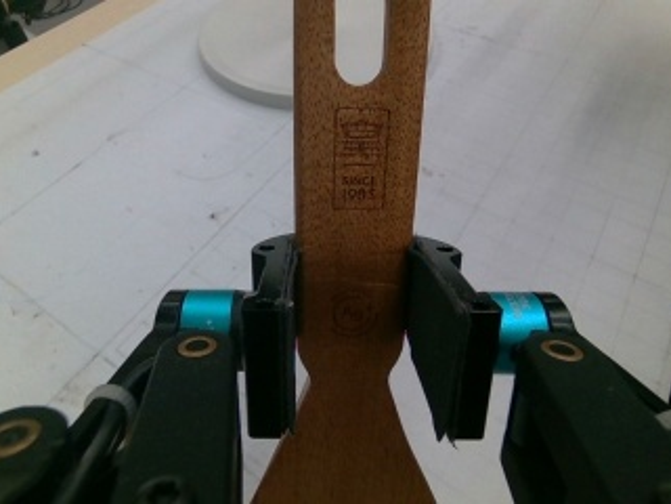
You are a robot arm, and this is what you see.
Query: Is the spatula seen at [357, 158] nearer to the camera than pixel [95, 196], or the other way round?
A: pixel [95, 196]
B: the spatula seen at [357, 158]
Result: B
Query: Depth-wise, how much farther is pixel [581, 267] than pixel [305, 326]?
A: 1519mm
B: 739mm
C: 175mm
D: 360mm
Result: C
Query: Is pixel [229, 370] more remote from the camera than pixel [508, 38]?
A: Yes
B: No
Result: B
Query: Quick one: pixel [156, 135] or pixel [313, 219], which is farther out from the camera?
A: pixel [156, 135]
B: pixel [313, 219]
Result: A
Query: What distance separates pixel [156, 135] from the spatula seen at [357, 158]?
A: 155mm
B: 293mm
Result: B
